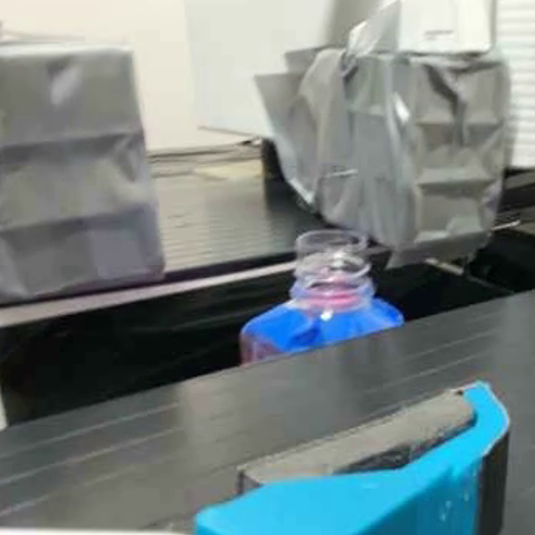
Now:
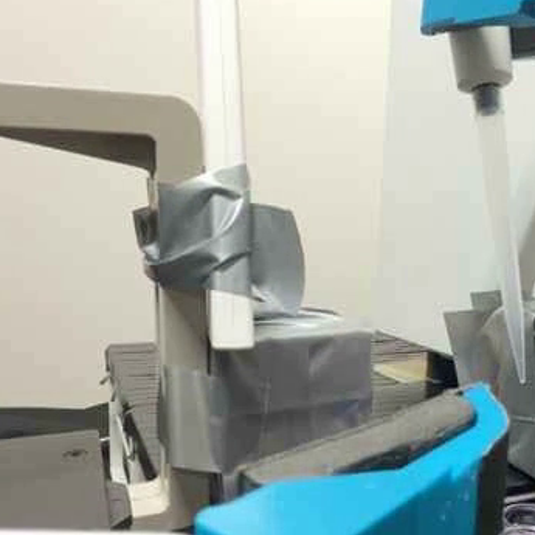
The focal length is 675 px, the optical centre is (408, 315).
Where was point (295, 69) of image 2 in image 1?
out of view
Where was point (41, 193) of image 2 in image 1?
out of view
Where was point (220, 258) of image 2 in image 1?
out of view
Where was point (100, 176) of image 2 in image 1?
out of view
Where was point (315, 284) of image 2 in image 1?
[141, 102]
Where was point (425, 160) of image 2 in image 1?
out of view
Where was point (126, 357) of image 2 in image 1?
out of view
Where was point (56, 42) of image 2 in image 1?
out of view
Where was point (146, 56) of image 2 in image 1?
out of view
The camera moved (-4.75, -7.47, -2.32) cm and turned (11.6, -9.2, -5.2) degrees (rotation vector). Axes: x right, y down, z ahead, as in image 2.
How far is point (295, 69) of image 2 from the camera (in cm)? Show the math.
Match in image 1: out of view, so can't triangulate
Estimated depth ~ 105.8 cm
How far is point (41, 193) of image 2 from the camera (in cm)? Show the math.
Match in image 1: out of view, so can't triangulate
Estimated depth ~ 94.9 cm
